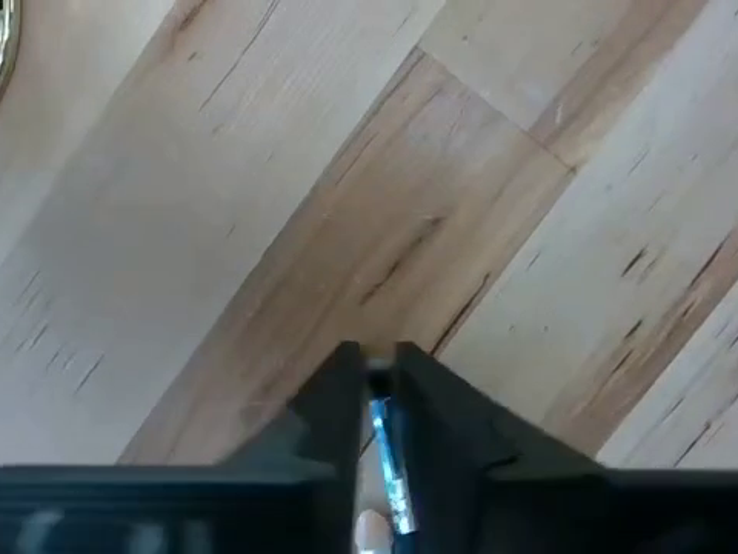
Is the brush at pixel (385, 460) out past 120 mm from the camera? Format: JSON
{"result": false}
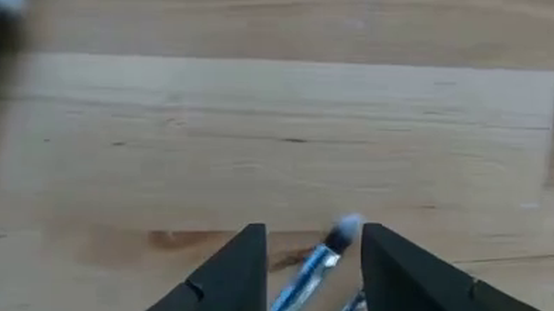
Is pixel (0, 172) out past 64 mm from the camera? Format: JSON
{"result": true}
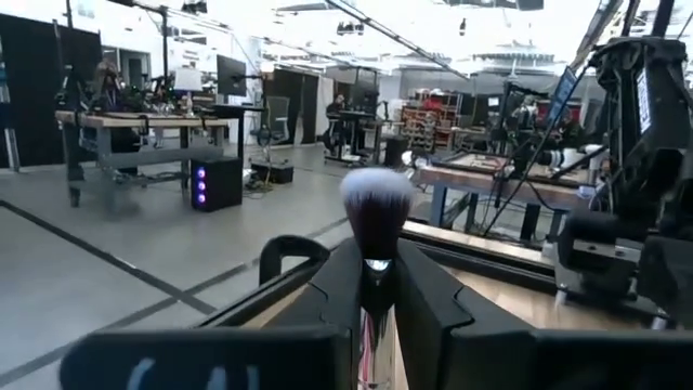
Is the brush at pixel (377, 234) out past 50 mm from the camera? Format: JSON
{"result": true}
